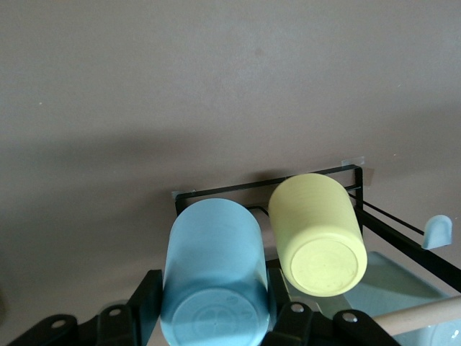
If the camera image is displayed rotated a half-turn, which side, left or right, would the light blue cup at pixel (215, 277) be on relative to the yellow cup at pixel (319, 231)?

right

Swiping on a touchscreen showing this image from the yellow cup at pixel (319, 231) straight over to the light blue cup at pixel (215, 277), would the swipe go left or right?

left

